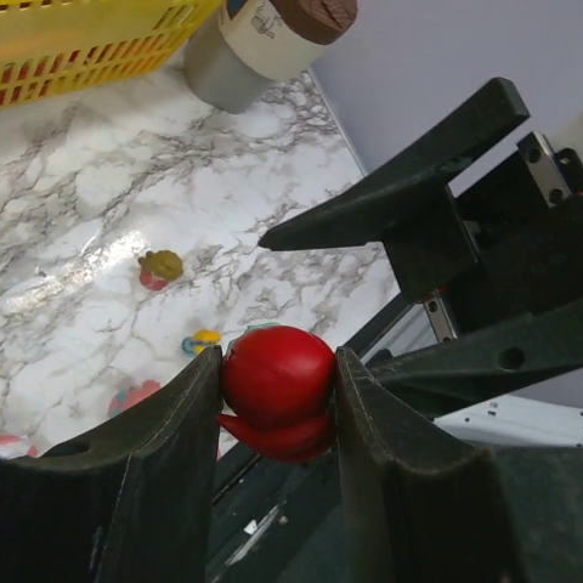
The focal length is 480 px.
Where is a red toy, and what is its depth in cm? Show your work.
Location: (278, 367)
Edges: (275, 459), (277, 325)
Size in the image = √((277 - 275)² + (459 - 325)²) = 134 px
Actual size ≈ 3.8 cm
Distance = focal length · actual size / size in the image = 480 · 3.8 / 134 = 13.6 cm
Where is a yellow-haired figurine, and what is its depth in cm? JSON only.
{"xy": [159, 267], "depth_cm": 49.8}
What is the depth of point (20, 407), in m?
0.446
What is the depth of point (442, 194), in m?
0.226
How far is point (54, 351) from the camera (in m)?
0.471
